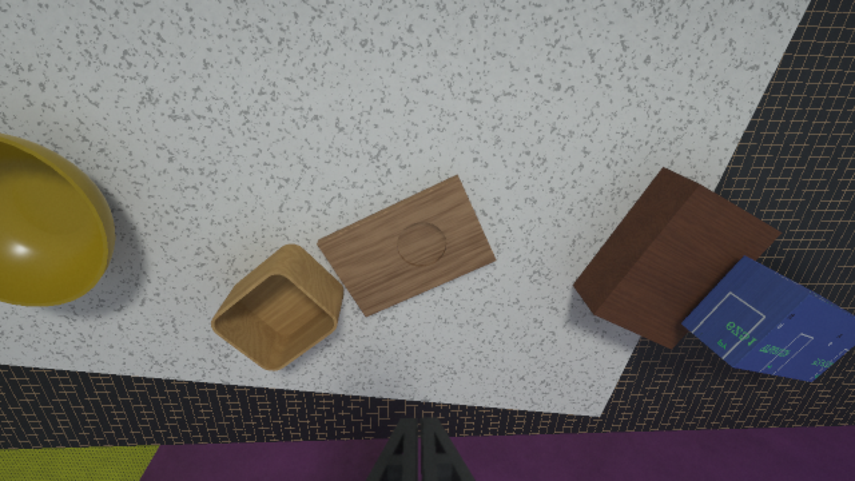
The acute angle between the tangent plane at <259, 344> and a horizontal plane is 90°.
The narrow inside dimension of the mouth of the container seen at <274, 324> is 2.5 in.
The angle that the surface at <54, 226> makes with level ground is 0°.
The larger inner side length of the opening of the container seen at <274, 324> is 3.0 in.
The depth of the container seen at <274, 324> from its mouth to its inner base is 1.7 in.
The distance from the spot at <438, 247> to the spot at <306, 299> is 5.0 in.
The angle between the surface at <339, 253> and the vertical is 90°.
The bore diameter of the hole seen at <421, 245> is 1.6 in.
